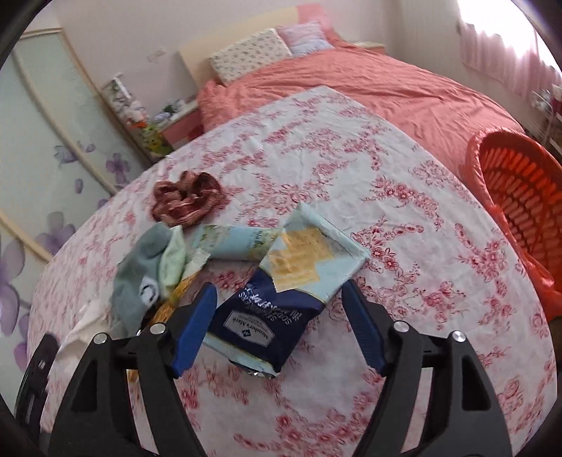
depth from camera for point (433, 242)
A rough figure will do. Answer: 14 cm
So which is further, point (326, 327) or point (139, 128)? Answer: point (139, 128)
How far back from the lens is point (445, 246)? A rough figure will do. Answer: 13 cm
